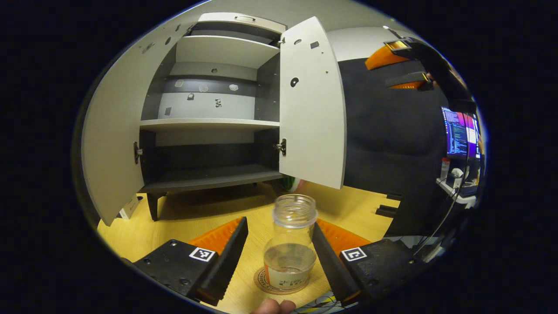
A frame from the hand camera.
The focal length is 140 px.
[INFO] farther from lens, the point at x=187, y=175 or the point at x=280, y=183: the point at x=280, y=183
[INFO] farther from lens, the light wooden desk at x=205, y=213 or the point at x=359, y=67: the point at x=359, y=67
[INFO] farther from lens, the point at x=179, y=71 or the point at x=369, y=74: the point at x=369, y=74
[INFO] farther from lens, the point at x=170, y=111 or the point at x=341, y=132: the point at x=170, y=111
[INFO] estimated 3D distance, the point at x=341, y=132 to the light wooden desk at x=205, y=213: 52.8 cm
[INFO] estimated 3D distance, the point at x=280, y=183 to the point at x=359, y=67: 133.9 cm
